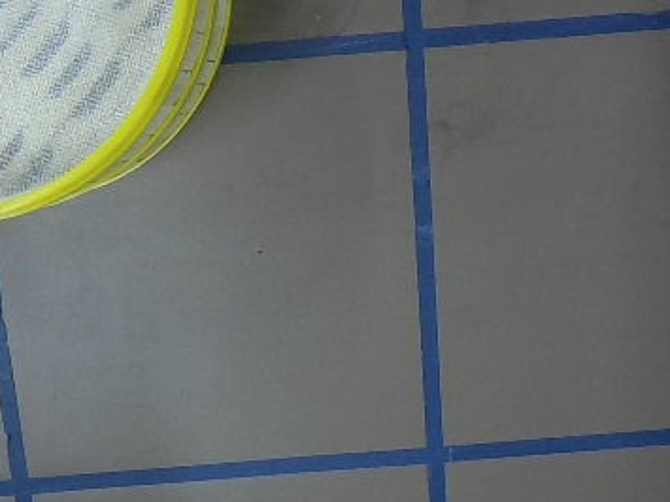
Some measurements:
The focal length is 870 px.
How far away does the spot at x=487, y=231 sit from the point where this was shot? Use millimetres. 481 millimetres.
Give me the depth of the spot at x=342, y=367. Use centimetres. 50.0 centimetres.
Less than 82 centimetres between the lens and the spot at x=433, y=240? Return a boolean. True
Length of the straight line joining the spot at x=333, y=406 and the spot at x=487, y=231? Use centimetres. 13.5 centimetres.
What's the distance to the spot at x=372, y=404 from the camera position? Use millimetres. 505 millimetres.
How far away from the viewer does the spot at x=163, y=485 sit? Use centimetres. 51.8 centimetres.
